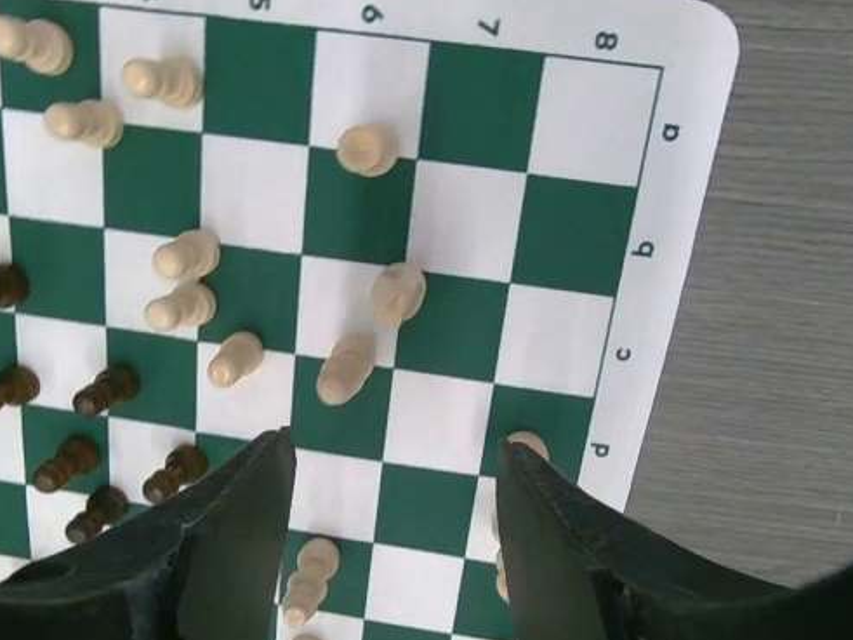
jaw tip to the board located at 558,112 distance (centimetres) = 13
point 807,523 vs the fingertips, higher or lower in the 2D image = lower
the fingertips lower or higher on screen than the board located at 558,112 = lower
